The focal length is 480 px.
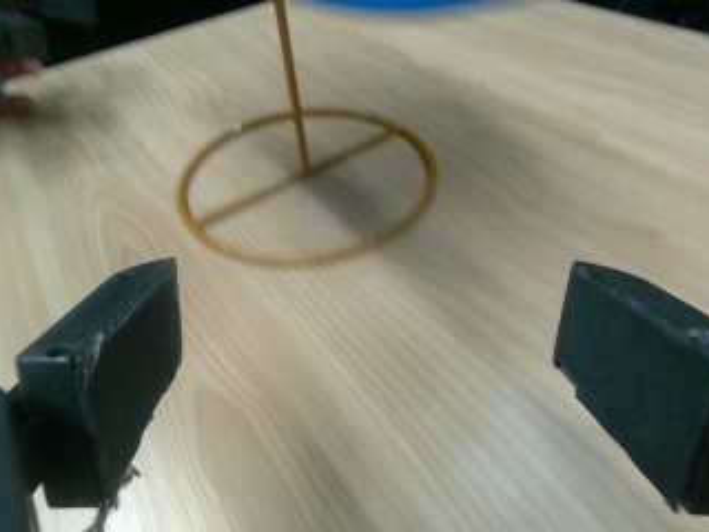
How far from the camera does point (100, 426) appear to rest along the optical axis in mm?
64

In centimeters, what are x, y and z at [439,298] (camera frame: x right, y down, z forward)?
(3.9, 1.5, 22.6)

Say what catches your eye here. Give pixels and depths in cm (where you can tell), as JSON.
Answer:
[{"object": "rod", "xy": [289, 76], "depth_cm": 25.6}, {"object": "ring", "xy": [218, 238]}]

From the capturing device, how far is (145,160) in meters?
0.323

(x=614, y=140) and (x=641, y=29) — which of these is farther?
(x=641, y=29)

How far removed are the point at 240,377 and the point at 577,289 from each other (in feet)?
0.475

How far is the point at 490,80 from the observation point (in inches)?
14.88

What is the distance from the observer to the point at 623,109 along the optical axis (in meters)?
0.338

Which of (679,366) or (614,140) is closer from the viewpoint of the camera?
(679,366)

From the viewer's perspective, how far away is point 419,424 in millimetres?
182

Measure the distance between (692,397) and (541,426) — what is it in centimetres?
12.2

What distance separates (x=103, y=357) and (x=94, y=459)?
0.014 m

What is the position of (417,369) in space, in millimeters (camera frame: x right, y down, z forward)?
(25, 42, 199)

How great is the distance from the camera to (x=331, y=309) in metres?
0.223

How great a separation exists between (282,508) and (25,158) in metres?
0.318

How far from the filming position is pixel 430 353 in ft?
0.670

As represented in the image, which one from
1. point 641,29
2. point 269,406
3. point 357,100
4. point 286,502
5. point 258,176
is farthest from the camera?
point 641,29

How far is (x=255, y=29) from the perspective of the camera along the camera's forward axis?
49.3cm
